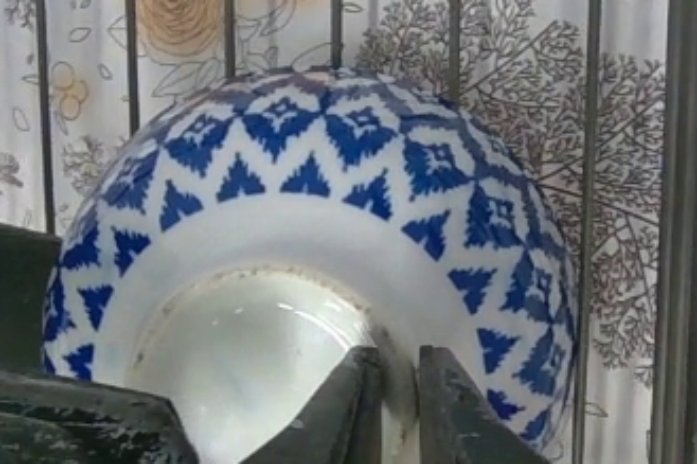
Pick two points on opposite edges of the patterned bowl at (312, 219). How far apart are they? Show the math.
True size ≈ 9.8 cm
Opposite edges: (69, 231), (567, 399)
Size in the image = √((567 − 69)² + (399 − 231)²) = 526 px
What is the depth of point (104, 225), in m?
0.167
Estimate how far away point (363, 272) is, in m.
0.152
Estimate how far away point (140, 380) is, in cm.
15.9
